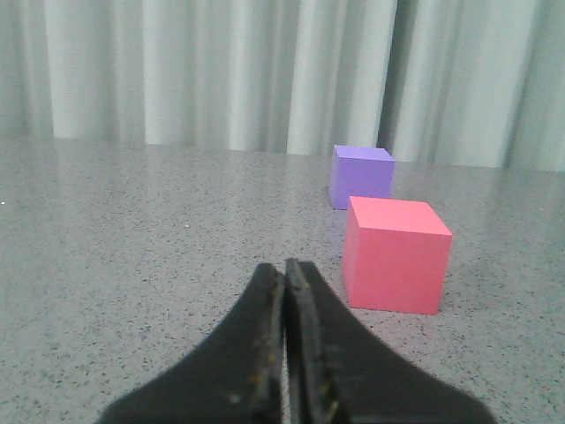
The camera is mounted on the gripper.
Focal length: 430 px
more remote of point 173,52 and point 69,271:
point 173,52
greater camera distance (point 348,380, point 261,314):
point 261,314
point 86,62 depth from viewpoint:
26.3 inches
